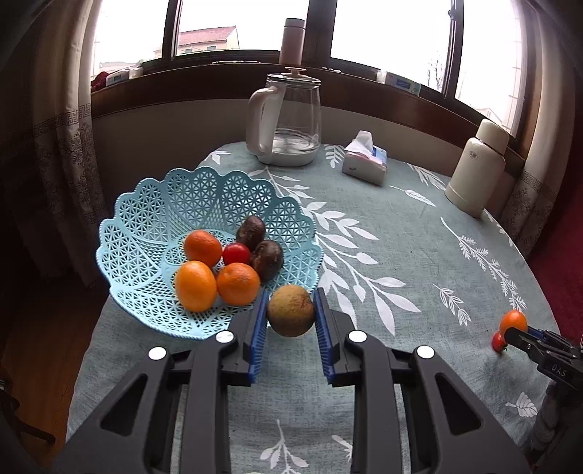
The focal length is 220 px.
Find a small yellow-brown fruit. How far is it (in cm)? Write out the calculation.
Location: (290, 310)
Edges: (290, 284), (290, 337)
Span in the image = 337 - 284 = 53 px
Actual span ≈ 2.7 cm
Distance = focal length × actual span / span in the image = 220 × 2.7 / 53 = 11.2 cm
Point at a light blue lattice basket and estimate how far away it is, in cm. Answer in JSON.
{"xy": [140, 255], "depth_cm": 19.2}
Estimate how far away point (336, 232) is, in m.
0.30
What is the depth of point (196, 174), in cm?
25.8
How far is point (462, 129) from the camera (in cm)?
55.4
